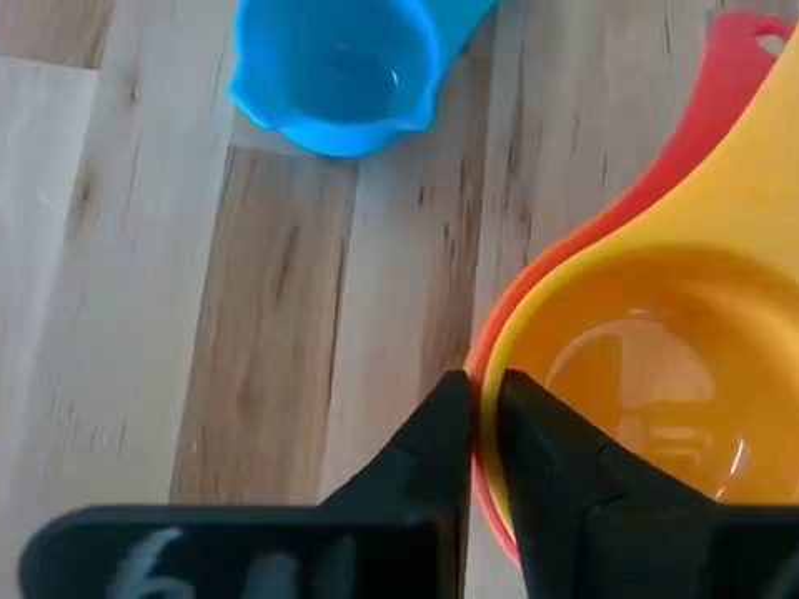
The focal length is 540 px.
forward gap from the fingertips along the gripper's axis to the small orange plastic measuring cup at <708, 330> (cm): 1.8
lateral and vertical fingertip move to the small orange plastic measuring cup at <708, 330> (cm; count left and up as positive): [-5.2, 0.8]
